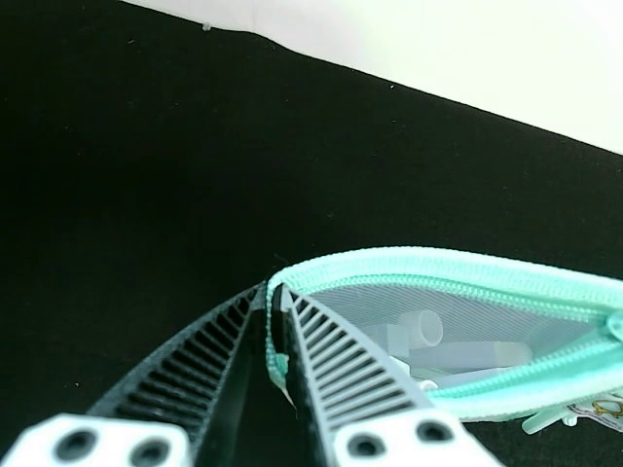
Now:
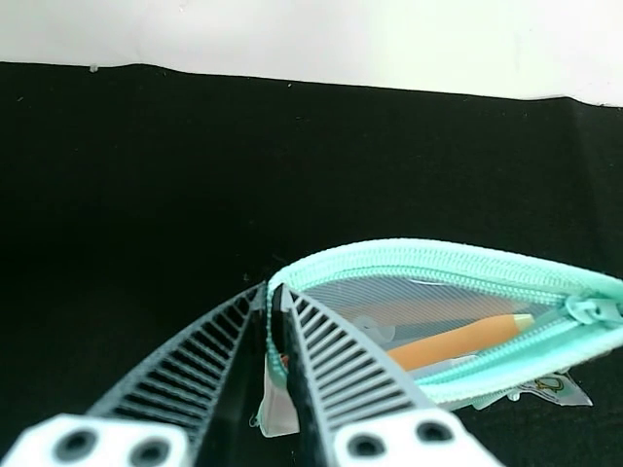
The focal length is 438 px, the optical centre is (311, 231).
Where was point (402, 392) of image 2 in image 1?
on the gripper
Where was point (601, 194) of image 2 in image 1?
out of view
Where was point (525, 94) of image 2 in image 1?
[619, 149]
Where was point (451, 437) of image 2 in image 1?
on the gripper
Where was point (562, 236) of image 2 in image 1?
out of view
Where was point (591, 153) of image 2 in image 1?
out of view
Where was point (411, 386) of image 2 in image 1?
on the gripper
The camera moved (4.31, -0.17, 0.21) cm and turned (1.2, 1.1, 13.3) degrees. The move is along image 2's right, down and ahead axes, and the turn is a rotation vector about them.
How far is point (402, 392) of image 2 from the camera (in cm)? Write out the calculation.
Match in image 1: it moves with the camera, so can't triangulate
Depth by eye ≈ 8.7 cm
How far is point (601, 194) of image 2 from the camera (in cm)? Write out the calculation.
Match in image 1: out of view, so can't triangulate
Depth by eye ≈ 31.4 cm
